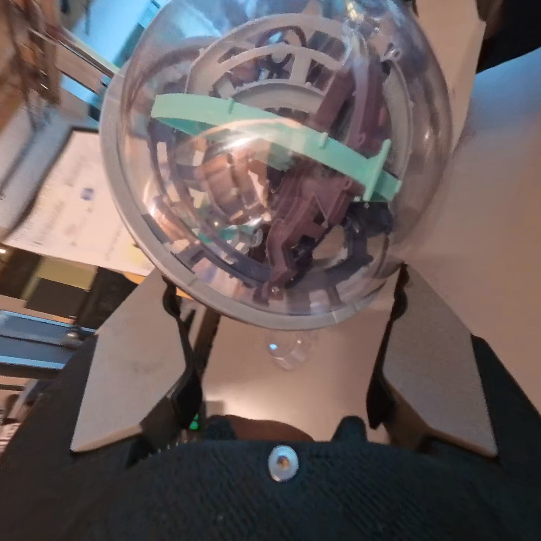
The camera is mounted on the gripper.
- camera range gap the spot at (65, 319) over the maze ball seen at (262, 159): 90 inches
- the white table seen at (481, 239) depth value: 9 inches
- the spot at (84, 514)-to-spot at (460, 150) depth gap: 10 inches
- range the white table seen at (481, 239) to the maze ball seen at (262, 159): 10 inches
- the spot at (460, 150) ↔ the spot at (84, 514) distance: 15 inches
